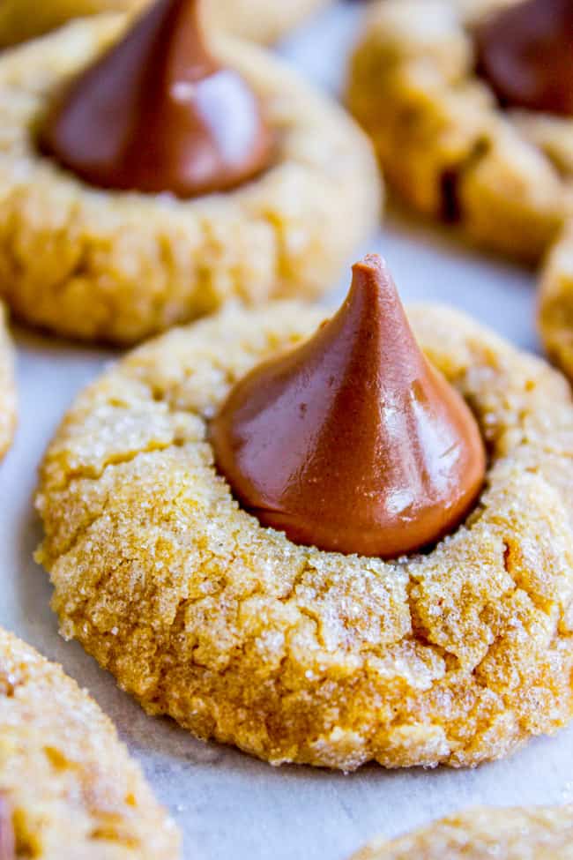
Prompt: Any idea how far the glossy chocolate at [353, 435] is from pixel [224, 87]?
Options: 49 millimeters | 25 millimeters
Response: 49 millimeters

Prompt: Estimate how far from the lens the glossy chocolate at [353, 435] is.
Options: 116 millimeters | 78 millimeters | 52 millimeters | 173 millimeters
Response: 116 millimeters

Prompt: Let me know the depth of pixel [199, 545].
Options: 116 millimeters | 176 millimeters | 76 millimeters | 269 millimeters
Response: 116 millimeters

Prompt: how far away is pixel [224, 87] from the camera in this shot
Options: 74 millimeters | 19 millimeters | 148 millimeters | 37 millimeters
Response: 148 millimeters

Prompt: Depth to pixel [198, 190], please.
Options: 147 millimeters | 317 millimeters
Response: 147 millimeters

Prompt: Give me the range from the camera to pixel [566, 553].
Options: 237 millimeters | 60 millimeters | 119 millimeters
Response: 119 millimeters

